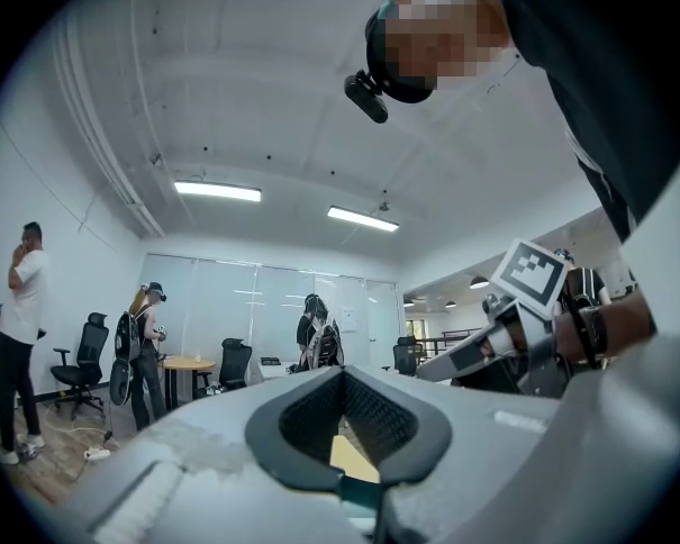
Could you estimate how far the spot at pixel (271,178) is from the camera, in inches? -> About 90in from the camera.
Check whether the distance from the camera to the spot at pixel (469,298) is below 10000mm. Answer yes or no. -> Yes.
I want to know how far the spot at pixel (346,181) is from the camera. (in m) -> Depth: 2.71m.
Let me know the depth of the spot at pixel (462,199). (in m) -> Close to 2.58m.
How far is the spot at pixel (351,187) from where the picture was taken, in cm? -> 271cm or so.
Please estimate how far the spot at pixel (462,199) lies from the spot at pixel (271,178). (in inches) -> The distance is about 128in.
